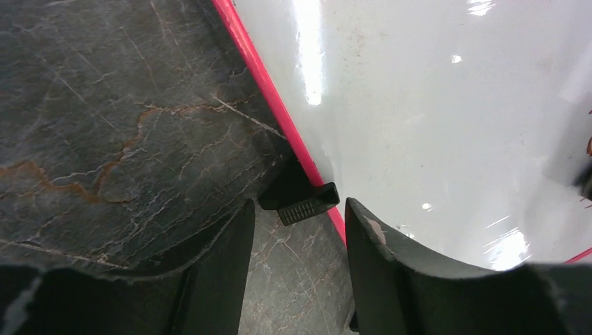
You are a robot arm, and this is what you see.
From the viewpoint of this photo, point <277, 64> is 134 mm away.
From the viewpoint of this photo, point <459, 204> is 201 mm away.
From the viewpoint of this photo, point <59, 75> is 91 mm away.
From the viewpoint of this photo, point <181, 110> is 122 mm away.
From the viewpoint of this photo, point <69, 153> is 94 mm away.
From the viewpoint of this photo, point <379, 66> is 147 mm away.
